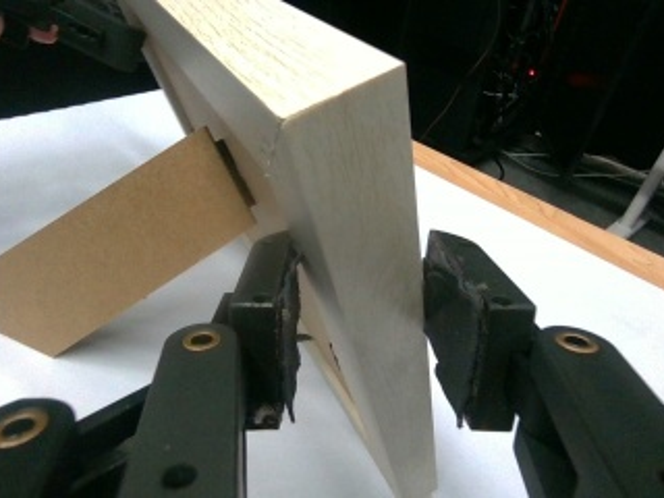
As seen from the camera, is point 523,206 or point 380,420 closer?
point 380,420

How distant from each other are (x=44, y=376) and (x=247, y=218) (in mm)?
146

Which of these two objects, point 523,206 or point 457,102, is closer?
point 523,206

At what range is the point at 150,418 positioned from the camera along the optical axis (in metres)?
0.05

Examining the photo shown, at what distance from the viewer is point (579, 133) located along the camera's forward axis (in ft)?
5.10

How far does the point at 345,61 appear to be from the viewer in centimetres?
7.3

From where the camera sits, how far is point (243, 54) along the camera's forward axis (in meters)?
0.08

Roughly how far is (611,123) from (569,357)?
2.09 m

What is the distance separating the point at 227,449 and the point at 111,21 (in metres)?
0.25

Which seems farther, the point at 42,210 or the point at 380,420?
the point at 42,210

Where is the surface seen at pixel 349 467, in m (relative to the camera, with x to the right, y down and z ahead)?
(0.008, 0.103, 0.213)

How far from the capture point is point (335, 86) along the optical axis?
6.7 cm

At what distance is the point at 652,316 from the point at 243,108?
342 millimetres

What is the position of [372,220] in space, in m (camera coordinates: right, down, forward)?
(0.007, -0.005, 0.079)

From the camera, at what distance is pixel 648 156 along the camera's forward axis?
1.78 metres

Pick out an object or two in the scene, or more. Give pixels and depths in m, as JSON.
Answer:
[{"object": "hinged leg", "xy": [117, 250], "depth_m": 0.207}]

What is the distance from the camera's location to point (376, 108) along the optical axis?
0.07m

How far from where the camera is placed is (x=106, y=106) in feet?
1.67
